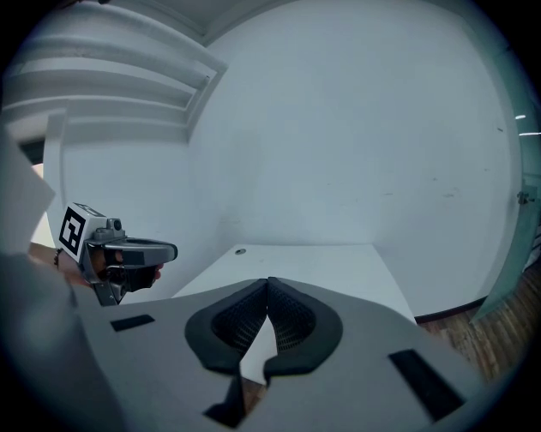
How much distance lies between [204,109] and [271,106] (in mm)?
560

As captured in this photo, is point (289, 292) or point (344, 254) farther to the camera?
point (344, 254)

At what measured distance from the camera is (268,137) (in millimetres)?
619

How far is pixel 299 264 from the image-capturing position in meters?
0.54

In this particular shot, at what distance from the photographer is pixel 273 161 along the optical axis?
64.9 cm

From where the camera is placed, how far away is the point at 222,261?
2.142 ft

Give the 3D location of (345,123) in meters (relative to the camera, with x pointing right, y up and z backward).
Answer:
(0.334, 0.410, -0.457)

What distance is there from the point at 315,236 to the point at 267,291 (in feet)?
2.03

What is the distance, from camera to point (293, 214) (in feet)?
2.25

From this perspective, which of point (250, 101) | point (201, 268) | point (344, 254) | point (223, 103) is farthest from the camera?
point (201, 268)

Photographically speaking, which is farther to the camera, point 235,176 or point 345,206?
point 235,176

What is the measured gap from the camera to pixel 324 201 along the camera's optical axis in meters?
0.60

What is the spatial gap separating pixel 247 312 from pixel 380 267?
0.56 meters

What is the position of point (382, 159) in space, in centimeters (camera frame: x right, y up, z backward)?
(49.3, 24.4, -43.6)

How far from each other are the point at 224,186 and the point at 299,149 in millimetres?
530

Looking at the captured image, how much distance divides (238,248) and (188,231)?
18.63 inches

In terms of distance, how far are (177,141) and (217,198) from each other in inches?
23.12

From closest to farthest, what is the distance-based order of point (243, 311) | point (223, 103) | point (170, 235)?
point (243, 311) → point (223, 103) → point (170, 235)

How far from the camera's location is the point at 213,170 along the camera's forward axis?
829mm

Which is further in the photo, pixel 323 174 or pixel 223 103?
pixel 223 103

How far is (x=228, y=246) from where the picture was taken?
965 mm

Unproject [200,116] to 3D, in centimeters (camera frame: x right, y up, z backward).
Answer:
(-53.2, 75.4, -76.0)

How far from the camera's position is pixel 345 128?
462 mm
